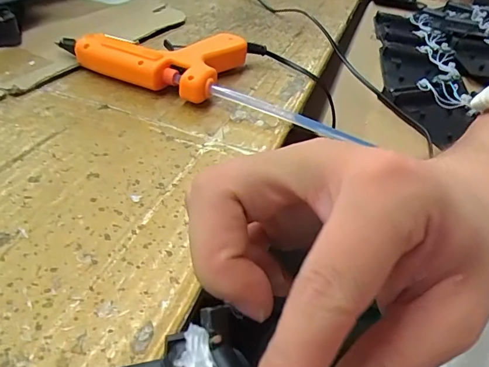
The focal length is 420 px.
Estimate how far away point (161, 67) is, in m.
0.352
